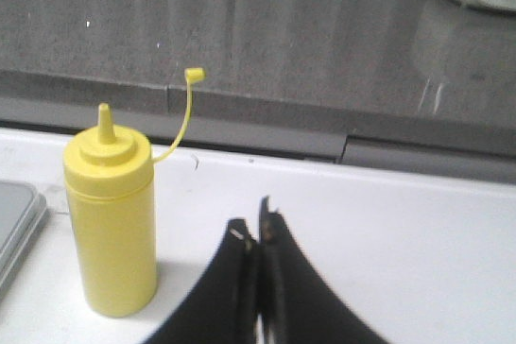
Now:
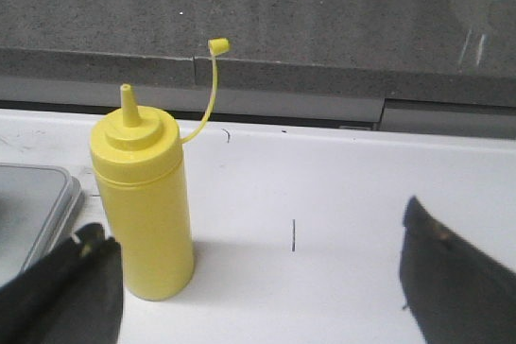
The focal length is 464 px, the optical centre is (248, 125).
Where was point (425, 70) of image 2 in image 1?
[384, 111]
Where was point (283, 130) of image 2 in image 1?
[250, 160]
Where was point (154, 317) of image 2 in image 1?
[112, 336]
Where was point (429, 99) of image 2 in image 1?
[387, 139]
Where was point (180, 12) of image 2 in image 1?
[157, 44]
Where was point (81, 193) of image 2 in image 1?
[46, 210]
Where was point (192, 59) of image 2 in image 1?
[166, 87]
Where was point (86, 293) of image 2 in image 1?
on the gripper
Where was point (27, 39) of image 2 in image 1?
[4, 58]
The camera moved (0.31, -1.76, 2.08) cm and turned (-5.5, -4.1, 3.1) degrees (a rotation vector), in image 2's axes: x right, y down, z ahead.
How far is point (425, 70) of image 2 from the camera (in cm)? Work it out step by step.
In image 1: (384, 111)
Lens distortion: small
Corrected for the turn = (384, 111) rotated by (5.5, 4.1, -3.1) degrees = (420, 57)
Parallax in y = 57 - 70 = -13 px
Pixels from centre = 57 - 125 = -68 px
Depth = (focal length * move down - pixels from centre * move ahead) / parallax = (464 * (-1.76) - (-68) * 2.08) / (-13) = (-816.64 - (-141.44)) / (-13) = -675.2 / (-13) = 51.9 cm
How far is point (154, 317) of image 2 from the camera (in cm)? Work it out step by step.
In image 1: (112, 336)
Lens distortion: small
Corrected for the turn = (112, 336) rotated by (5.5, 4.1, -3.1) degrees = (162, 287)
Parallax in y = 287 - 317 = -30 px
Pixels from centre = 287 - 125 = 162 px
Depth = (focal length * move down - pixels from centre * move ahead) / parallax = (464 * (-1.76) - 162 * 2.08) / (-30) = (-816.64 - 336.96) / (-30) = -1153.6 / (-30) = 38.5 cm
